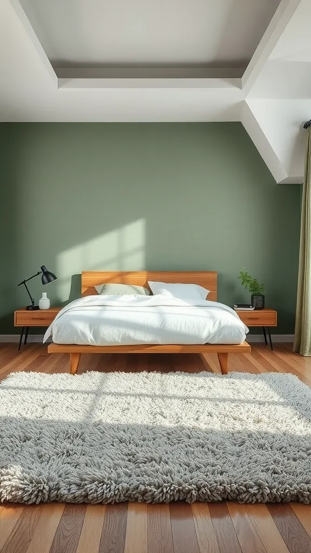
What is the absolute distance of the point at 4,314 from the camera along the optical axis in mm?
5105

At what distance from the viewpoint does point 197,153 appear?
5105 millimetres

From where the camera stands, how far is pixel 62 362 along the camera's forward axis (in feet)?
13.1

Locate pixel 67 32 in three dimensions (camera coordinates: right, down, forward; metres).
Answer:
(-0.75, -2.10, 3.67)

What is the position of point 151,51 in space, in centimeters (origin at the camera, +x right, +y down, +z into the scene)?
(-3, -211, 401)

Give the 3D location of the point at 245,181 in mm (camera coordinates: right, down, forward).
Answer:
(1081, -1139, 5105)

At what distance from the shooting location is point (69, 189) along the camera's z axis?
16.7ft

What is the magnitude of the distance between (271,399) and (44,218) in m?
3.44

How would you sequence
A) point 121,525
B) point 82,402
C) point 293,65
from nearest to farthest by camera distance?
point 121,525, point 82,402, point 293,65

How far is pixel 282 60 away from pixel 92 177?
246 centimetres

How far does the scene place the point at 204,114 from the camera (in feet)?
15.7

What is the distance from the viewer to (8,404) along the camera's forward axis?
103 inches

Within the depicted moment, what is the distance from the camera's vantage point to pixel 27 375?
3.40m

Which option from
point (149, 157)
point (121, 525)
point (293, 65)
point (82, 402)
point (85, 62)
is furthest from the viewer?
point (149, 157)

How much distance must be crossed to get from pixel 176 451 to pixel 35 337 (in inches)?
136

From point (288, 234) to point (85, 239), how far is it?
2.42 meters

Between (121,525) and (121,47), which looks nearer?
(121,525)

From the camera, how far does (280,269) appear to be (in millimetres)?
5137

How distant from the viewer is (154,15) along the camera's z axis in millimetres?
3402

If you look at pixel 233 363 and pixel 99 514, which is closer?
pixel 99 514

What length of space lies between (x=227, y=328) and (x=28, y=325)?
229cm

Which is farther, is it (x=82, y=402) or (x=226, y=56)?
(x=226, y=56)

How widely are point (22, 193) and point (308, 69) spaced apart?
332cm
